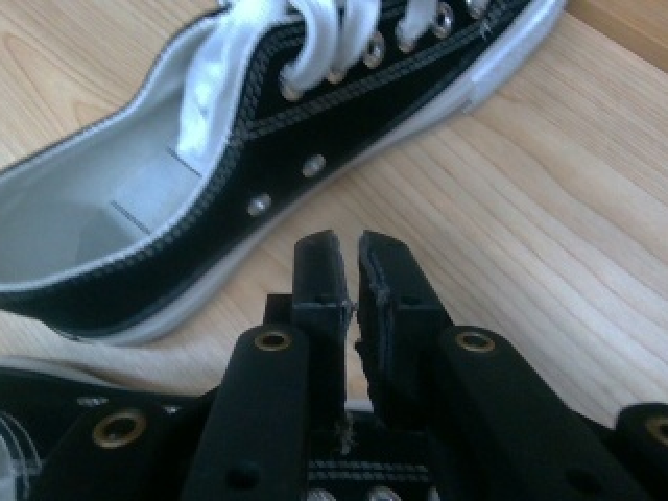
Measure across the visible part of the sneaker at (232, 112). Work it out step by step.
Actual size ≈ 6.1 cm
Edge pixels: (177, 36), (298, 201)
Apparent size = √((298 − 177)² + (201 − 36)²) = 205 px
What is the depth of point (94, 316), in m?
0.134
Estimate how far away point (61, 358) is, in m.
0.181
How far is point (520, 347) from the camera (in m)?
0.165
